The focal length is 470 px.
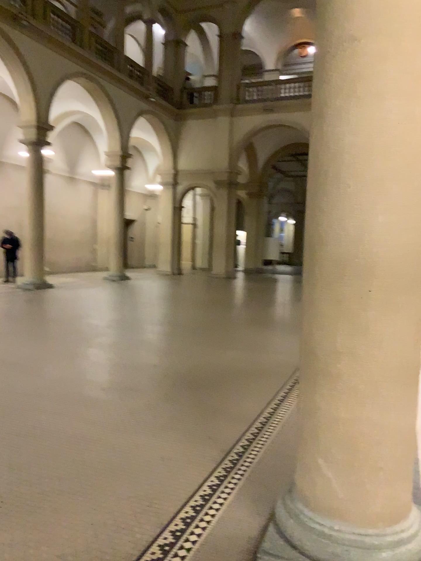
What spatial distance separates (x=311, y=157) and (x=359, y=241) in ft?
1.44

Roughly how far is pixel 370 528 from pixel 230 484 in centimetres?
101

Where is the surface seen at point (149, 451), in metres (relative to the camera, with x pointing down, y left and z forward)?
(1.22, 0.42, 3.23)

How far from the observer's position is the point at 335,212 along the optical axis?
6.48 ft

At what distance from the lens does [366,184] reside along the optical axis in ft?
6.28

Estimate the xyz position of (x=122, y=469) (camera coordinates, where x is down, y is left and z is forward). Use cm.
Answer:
(124, 55, 297)

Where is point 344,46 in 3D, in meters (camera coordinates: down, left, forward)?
(-0.95, -0.56, 1.93)

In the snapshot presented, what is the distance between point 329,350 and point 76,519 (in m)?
1.58

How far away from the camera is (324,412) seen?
2.04 m

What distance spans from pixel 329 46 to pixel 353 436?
1.66 m

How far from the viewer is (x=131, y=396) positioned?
432 cm

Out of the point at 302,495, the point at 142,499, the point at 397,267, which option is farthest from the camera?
the point at 142,499

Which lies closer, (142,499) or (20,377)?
(142,499)

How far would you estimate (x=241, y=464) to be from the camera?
10.1ft

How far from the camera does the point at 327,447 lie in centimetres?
203

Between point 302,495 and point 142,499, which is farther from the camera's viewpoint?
point 142,499

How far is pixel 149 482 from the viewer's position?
282 centimetres

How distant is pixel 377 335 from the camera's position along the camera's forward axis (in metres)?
1.94

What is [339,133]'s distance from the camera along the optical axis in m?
1.95

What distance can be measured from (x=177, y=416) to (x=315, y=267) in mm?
2327

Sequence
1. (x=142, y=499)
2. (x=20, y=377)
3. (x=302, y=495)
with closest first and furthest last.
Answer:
(x=302, y=495), (x=142, y=499), (x=20, y=377)

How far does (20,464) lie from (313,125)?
2.68 meters
